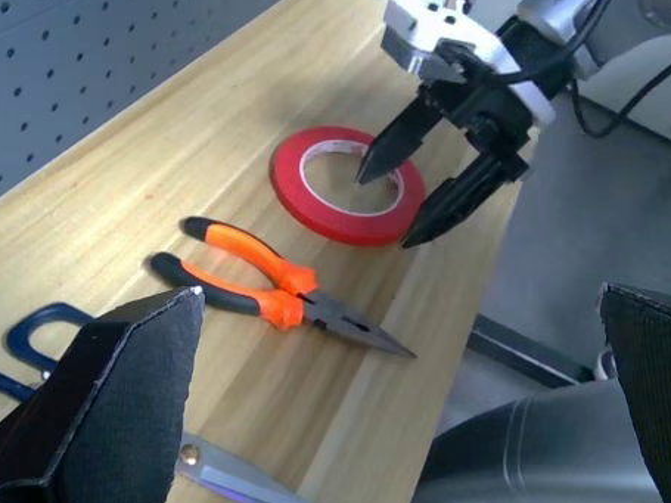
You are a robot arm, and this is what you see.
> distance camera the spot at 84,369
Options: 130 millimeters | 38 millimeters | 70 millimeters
70 millimeters
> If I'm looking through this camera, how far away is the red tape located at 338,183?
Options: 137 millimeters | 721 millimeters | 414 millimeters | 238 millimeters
414 millimeters
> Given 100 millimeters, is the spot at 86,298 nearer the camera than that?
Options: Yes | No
No
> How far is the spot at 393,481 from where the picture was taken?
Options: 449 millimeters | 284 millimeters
284 millimeters
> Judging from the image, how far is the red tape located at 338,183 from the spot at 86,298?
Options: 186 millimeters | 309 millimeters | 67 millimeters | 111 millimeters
186 millimeters
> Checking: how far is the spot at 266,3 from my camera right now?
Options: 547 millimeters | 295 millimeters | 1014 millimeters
547 millimeters
